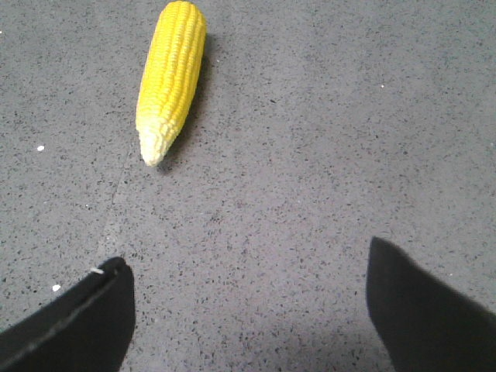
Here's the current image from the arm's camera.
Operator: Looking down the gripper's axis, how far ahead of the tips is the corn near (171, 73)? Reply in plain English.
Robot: Measured along the approach axis, the fingertips are short of the corn near (171, 73) by 24cm.
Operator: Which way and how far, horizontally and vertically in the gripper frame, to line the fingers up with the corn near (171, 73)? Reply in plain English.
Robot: In gripper coordinates, pointing the fingers straight at the corn near (171, 73) calls for a shift of 7cm left and 4cm up.
